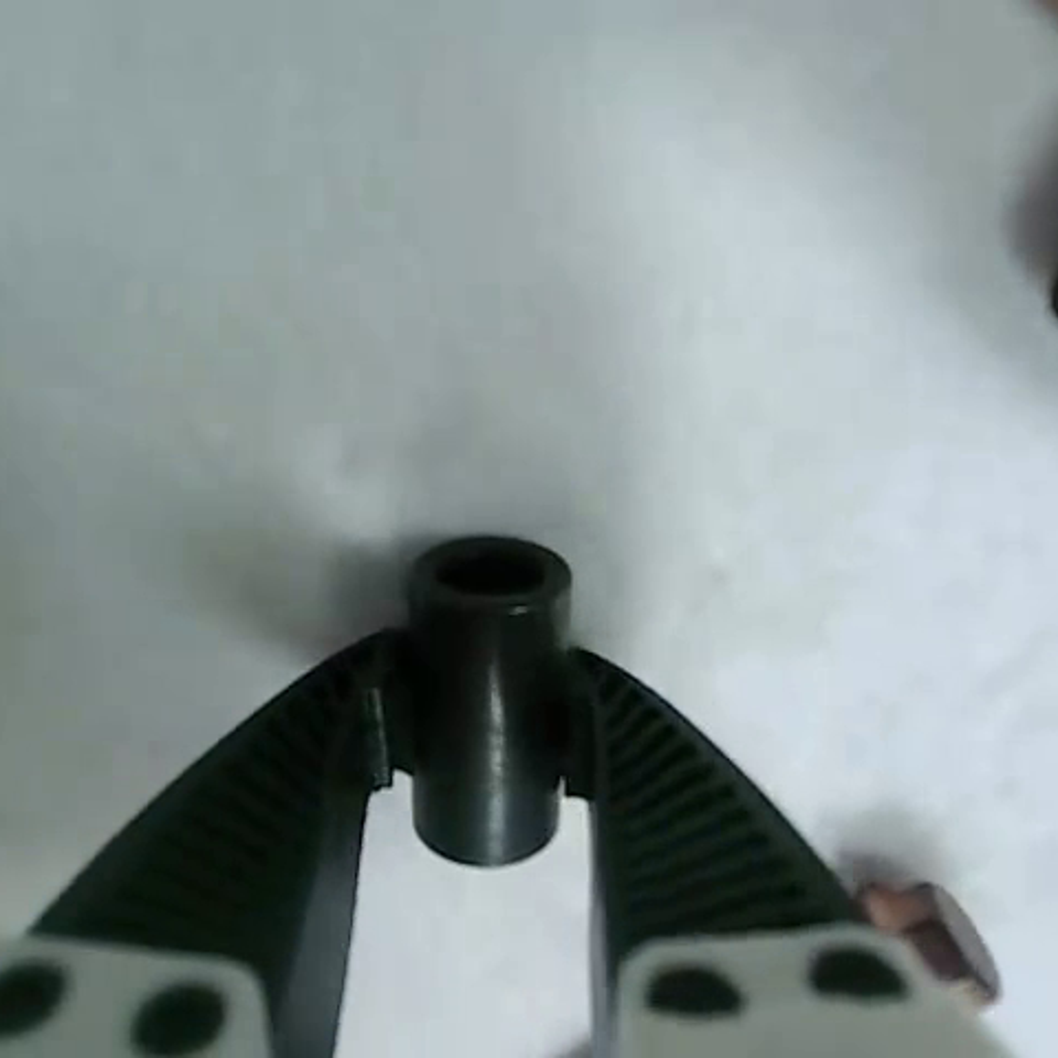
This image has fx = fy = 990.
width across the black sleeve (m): 0.02
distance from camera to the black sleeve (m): 0.12
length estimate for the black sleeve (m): 0.05
